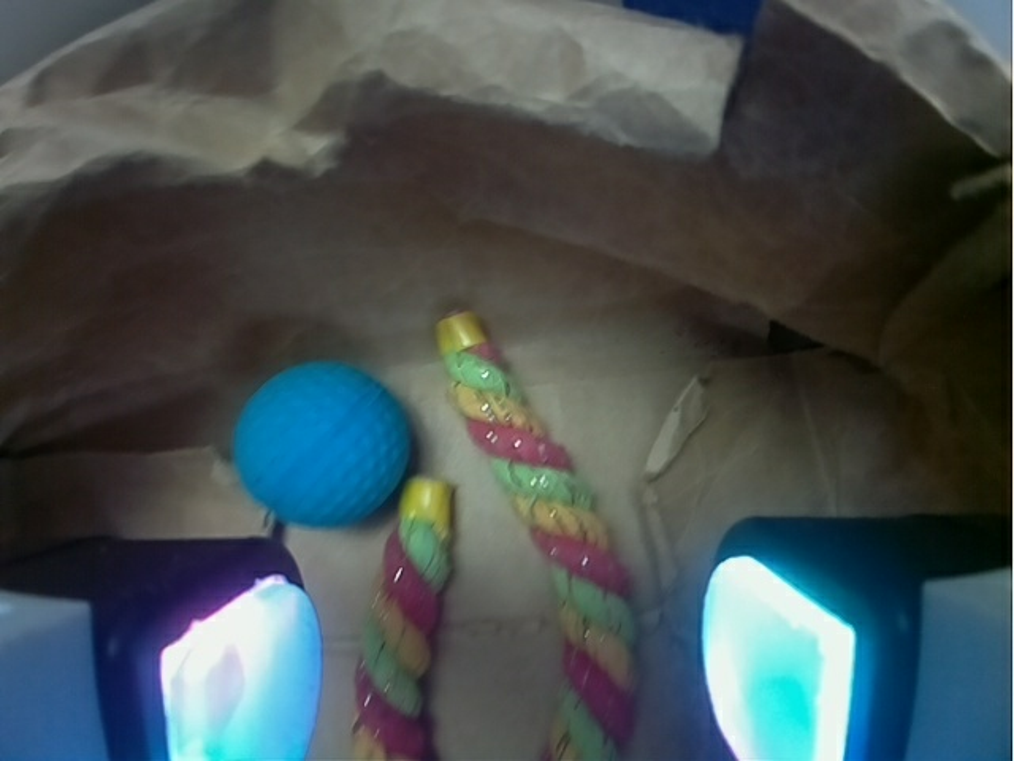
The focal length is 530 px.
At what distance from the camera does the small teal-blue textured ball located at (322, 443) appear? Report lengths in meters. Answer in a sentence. The distance between the lens and the small teal-blue textured ball located at (322, 443) is 0.111 m.
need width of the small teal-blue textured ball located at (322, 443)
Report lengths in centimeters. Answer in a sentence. The width across the small teal-blue textured ball located at (322, 443) works out to 3.8 cm.
